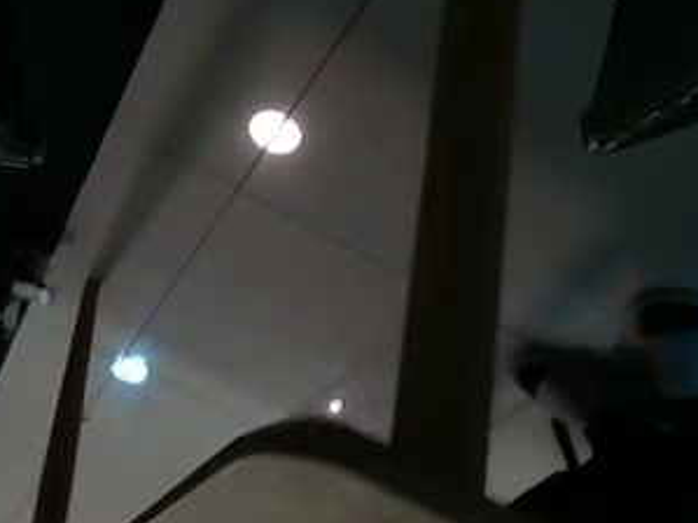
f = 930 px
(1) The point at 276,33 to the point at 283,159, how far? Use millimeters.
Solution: 201 millimeters
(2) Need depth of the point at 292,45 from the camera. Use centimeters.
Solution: 111.7 centimeters
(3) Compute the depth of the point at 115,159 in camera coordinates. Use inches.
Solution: 52.1 inches
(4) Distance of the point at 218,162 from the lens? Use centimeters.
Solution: 128.9 centimeters
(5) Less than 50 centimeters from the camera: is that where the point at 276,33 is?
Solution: Nope
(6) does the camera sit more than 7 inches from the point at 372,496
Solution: Yep
